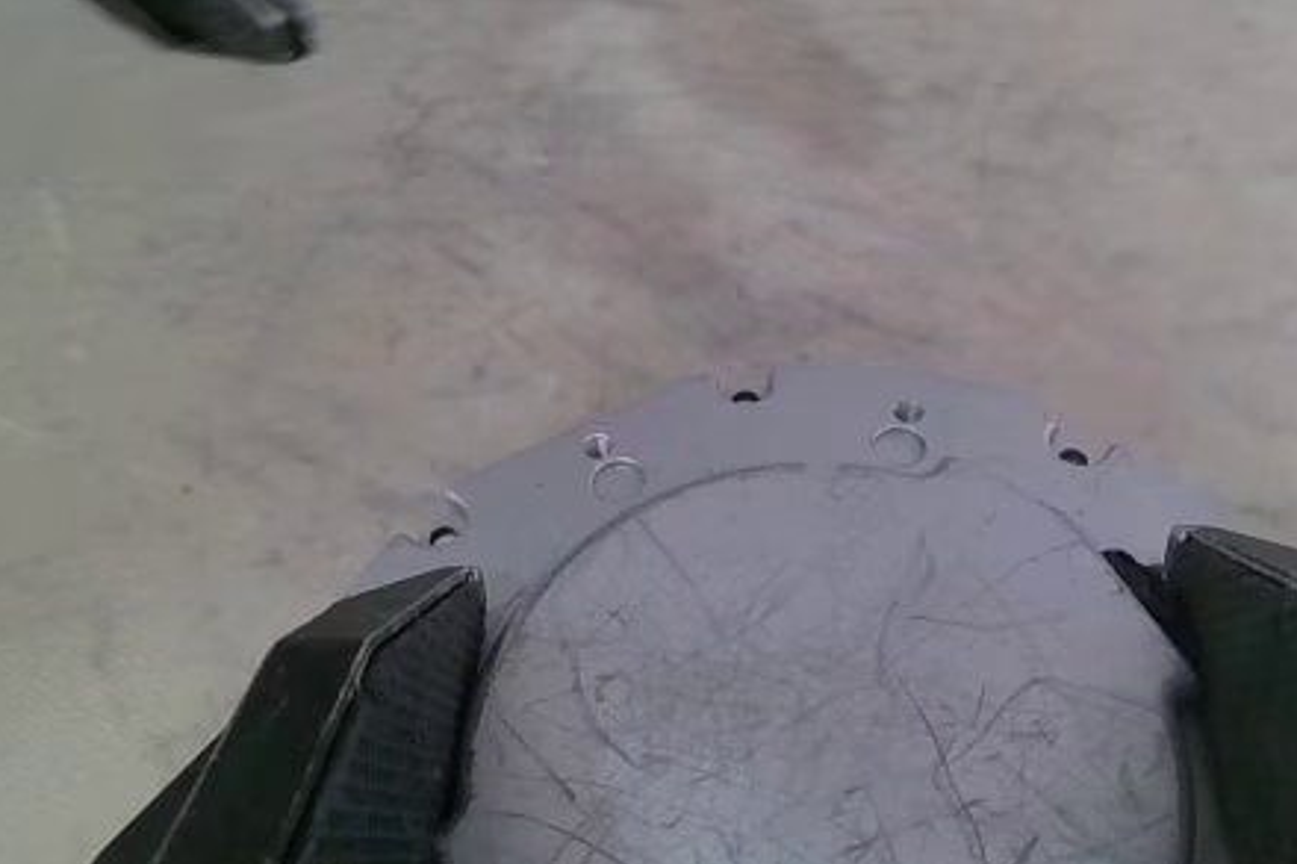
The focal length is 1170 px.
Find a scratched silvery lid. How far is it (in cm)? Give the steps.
Location: (817, 844)
Edge pixels: (453, 838), (1189, 801)
Apparent size = √((1189 − 453)² + (838 − 801)²) = 737 px
Physical size ≈ 5.6 cm
Distance = focal length × physical size ÷ apparent size = 1170 × 5.6 ÷ 737 = 8.9 cm
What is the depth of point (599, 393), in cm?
16.6
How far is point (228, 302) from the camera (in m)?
0.185
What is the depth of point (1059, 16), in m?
0.205
